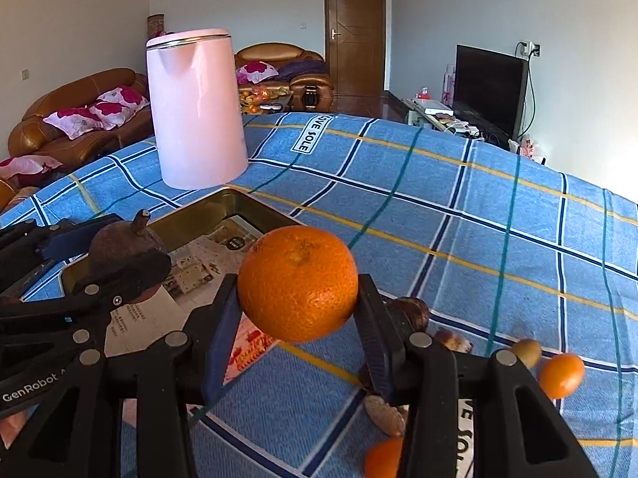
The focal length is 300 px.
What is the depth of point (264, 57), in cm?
342.7
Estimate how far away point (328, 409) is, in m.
0.155
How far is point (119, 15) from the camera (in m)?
2.806
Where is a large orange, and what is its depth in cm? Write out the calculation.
Position in the image: (298, 274)
Opposite edges: (237, 283), (357, 283)
Span in pixels = 357 - 237 = 120 px
Real span ≈ 4.3 cm
Distance = focal length · real span / span in pixels = 300 · 4.3 / 120 = 10.8 cm
